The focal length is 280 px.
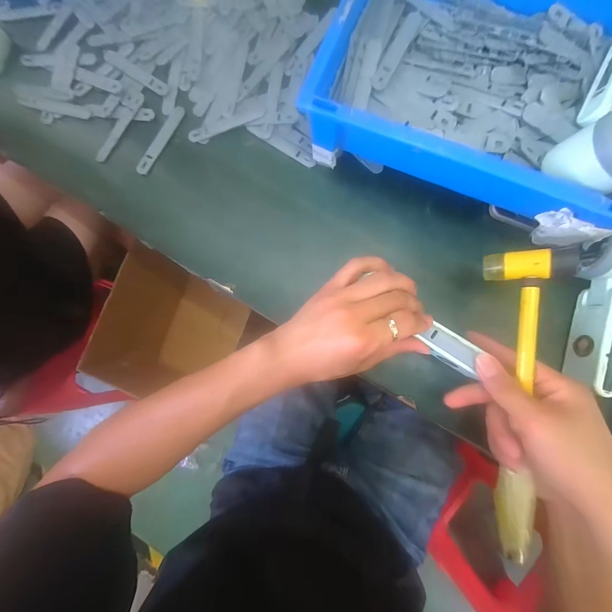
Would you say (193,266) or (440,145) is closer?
(440,145)

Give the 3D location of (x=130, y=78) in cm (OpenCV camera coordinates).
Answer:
(-21.1, -27.3, 34.0)

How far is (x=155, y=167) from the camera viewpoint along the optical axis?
0.332 meters

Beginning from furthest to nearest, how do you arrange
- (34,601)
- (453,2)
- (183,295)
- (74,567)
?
1. (183,295)
2. (453,2)
3. (74,567)
4. (34,601)

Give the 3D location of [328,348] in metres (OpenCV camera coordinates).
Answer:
(0.019, 0.035, 0.234)

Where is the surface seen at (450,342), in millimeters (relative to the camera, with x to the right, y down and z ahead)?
(134, 34, 261)

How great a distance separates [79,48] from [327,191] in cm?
35.9

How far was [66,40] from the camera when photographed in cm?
34.9

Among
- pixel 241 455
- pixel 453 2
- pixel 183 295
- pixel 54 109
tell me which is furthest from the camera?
pixel 183 295

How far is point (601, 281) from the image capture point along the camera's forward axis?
0.900 ft

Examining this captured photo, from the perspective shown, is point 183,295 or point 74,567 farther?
point 183,295

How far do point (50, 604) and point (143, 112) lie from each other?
46.1 centimetres

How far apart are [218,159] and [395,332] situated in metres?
0.282

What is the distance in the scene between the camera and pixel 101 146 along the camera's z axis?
335 millimetres

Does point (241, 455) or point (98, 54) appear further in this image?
point (241, 455)

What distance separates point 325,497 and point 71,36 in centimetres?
68.7

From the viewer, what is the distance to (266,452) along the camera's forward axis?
440mm

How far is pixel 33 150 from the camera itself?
0.334m

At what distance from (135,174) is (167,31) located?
179mm

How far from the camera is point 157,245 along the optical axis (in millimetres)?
327

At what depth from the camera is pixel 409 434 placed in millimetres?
473

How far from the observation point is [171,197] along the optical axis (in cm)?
32.9

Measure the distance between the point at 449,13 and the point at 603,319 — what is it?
1.091 feet
